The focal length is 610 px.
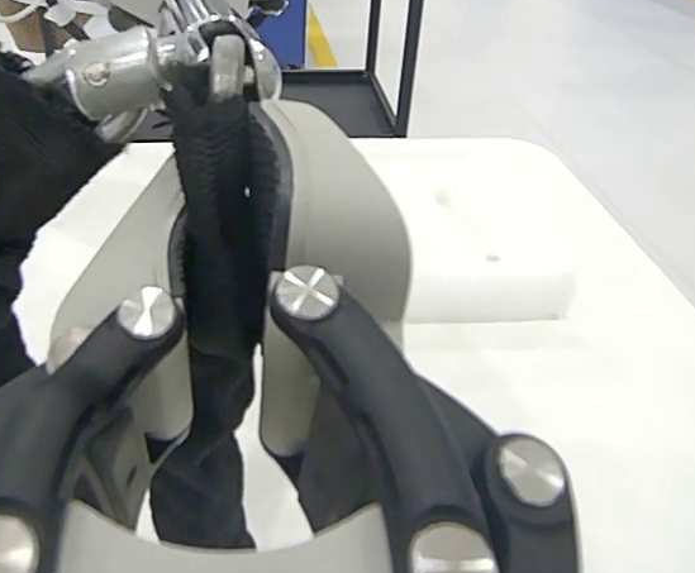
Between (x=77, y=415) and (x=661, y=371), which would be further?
(x=661, y=371)

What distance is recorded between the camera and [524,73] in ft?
8.020

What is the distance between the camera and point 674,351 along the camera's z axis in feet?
1.571

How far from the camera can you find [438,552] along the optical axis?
6.9 cm

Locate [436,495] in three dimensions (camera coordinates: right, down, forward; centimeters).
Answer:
(0.9, 2.2, 7.3)

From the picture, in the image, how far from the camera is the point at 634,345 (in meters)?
0.479

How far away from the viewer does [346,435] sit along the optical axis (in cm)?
8.6

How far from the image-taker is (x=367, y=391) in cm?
8.3

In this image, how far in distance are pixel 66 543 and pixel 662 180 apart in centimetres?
207.1

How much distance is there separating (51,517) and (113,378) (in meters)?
0.021

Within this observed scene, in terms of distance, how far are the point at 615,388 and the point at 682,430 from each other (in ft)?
0.141

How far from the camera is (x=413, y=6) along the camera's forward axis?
3.398ft

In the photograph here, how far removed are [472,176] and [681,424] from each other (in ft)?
0.868

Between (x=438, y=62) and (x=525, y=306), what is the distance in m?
2.213

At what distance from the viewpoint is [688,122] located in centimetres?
220.6

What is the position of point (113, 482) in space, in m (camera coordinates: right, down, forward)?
(-0.032, 0.027, 0.085)

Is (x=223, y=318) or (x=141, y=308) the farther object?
(x=223, y=318)

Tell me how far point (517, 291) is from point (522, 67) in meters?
2.295

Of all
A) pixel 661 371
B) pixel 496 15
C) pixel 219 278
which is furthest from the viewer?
pixel 496 15

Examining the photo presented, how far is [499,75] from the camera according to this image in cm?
243.3

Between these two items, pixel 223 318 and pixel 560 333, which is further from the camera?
pixel 560 333

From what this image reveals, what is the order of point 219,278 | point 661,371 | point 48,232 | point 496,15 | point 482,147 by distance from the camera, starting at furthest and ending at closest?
point 496,15
point 482,147
point 48,232
point 661,371
point 219,278

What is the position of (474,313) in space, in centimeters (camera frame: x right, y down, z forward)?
(8.8, 2.0, 48.0)
